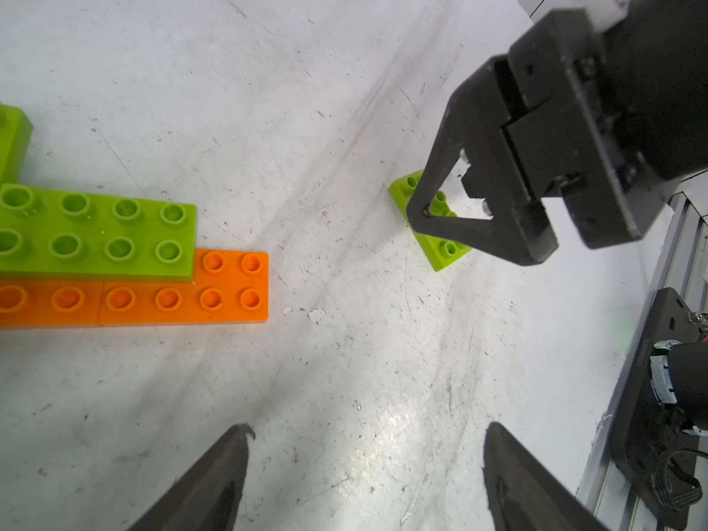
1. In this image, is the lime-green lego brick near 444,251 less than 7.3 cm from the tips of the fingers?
no
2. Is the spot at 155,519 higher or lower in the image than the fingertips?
lower
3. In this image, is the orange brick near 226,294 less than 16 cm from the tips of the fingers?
yes
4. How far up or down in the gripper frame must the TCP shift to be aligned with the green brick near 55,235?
5.0 cm up
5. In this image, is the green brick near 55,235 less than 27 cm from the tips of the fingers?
yes
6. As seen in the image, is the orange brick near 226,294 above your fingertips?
yes
